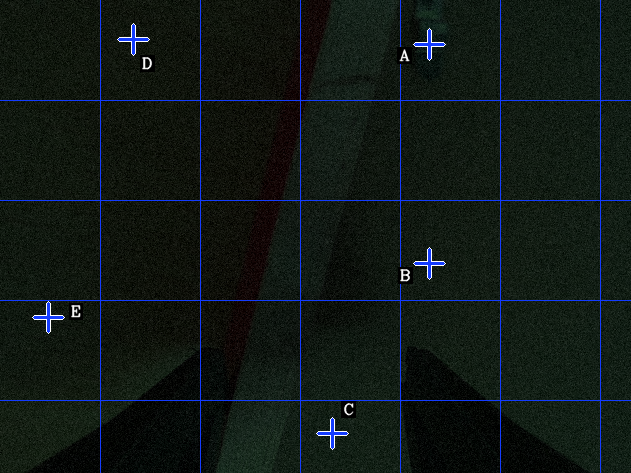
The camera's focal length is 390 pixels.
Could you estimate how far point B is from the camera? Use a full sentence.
Point B has a depth from the camera of 12.9 centimeters.
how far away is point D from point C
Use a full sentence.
The estimated distance from point D to point C is 12.9 centimeters.
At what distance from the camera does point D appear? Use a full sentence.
Looking through the camera, point D is about 8.6 centimeters away.
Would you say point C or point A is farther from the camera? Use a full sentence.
In this photo, of point C and point A, the more distant one is point C.
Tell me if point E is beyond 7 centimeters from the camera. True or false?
True.
